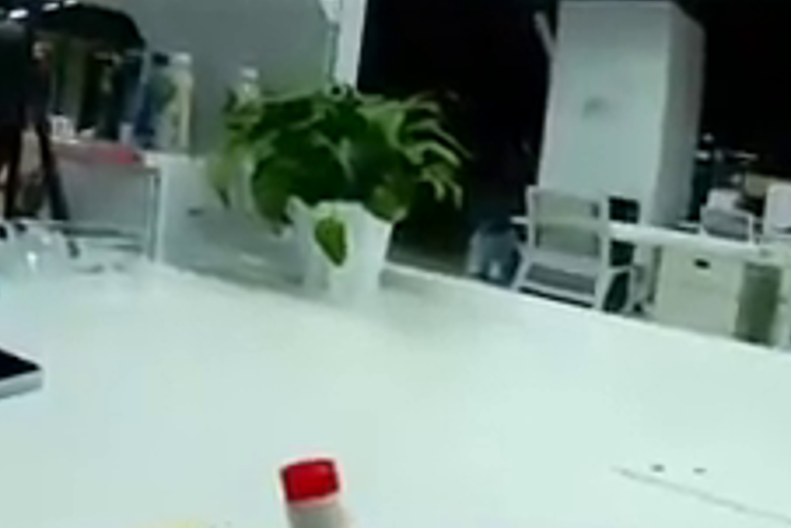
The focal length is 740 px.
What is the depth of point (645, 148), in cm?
543.1
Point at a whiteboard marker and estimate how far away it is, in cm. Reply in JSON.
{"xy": [309, 480], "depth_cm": 16.1}
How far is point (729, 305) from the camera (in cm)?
281.6
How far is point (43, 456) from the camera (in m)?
0.400
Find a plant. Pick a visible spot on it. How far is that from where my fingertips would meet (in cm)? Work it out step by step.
Where the fingertips would meet: at (407, 495), depth: about 12.8 cm
Plant: at (309, 148), depth: about 100.2 cm
Ahead = object depth - fingertip depth = 100.2 - 12.8 = 87.4 cm
Right of the fingertips: about -6.1 cm
Down from the fingertips: about -11.8 cm
Straight-line distance = sqrt(ahead^2 + right^2 + down^2) = sqrt(87.4^2 + (-6.1)^2 + (-11.8)^2) = 88.4 cm
